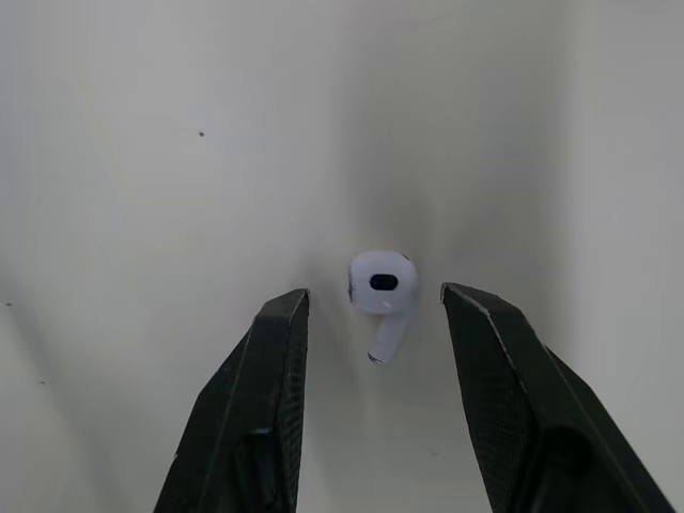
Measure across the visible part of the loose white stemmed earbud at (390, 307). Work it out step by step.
Actual span ≈ 1.4 cm
Endpoints: (358, 307), (414, 307)
Span in pixels = 414 − 358 = 56 px
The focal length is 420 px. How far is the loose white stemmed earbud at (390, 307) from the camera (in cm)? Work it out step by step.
Depth = focal length × actual span ÷ span in pixels = 420 × 1.4 ÷ 56 = 10.5 cm
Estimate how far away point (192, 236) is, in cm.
10.2
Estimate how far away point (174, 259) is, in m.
0.104
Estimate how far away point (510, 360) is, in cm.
6.6
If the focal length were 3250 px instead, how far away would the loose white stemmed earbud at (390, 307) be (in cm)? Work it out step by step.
Depth = focal length × actual span ÷ span in pixels = 3250 × 1.4 ÷ 56 = 81.2 cm
